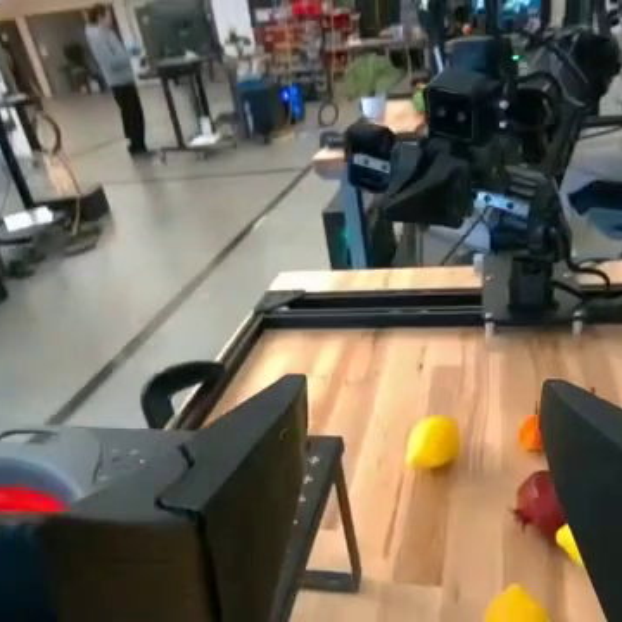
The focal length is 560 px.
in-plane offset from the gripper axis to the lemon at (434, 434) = Right 39mm / down 217mm.
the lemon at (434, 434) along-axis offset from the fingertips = 342mm.
